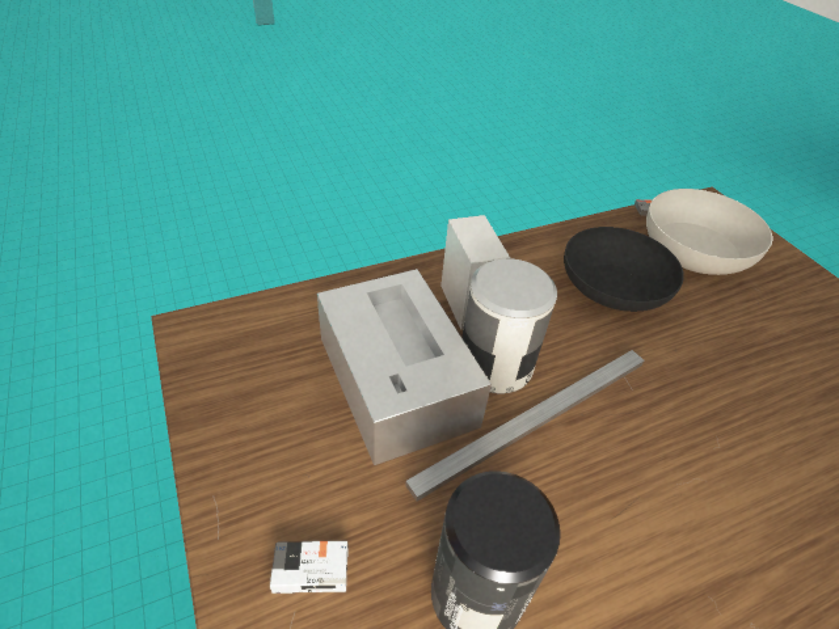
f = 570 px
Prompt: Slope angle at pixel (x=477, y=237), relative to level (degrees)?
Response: 0

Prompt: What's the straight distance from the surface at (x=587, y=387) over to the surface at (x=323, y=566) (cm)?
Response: 28.8

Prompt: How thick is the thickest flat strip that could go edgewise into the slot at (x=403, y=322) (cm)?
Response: 3.6

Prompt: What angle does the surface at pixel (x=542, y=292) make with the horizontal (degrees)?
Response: 0

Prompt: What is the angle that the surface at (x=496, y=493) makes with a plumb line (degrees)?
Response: 90

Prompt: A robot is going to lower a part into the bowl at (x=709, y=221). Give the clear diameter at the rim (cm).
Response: 13.8

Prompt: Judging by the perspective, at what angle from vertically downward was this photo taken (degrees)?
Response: 45

